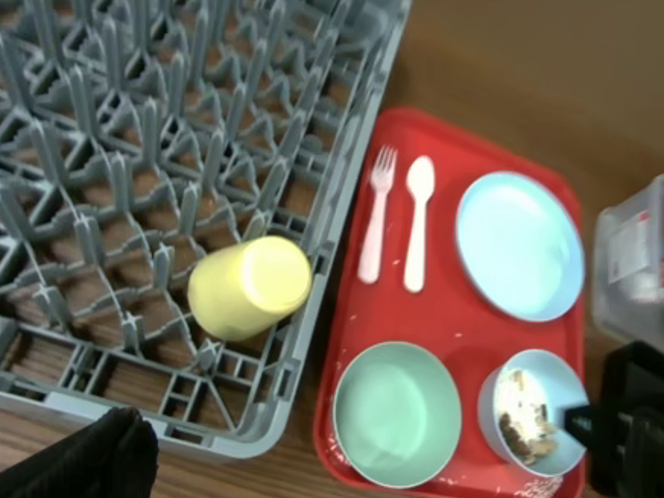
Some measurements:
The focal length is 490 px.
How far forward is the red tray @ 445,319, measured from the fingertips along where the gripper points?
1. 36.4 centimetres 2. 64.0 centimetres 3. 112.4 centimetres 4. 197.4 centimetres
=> 1
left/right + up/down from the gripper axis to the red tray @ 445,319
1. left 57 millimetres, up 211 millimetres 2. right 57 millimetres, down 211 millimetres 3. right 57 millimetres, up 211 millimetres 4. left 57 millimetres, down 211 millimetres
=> 2
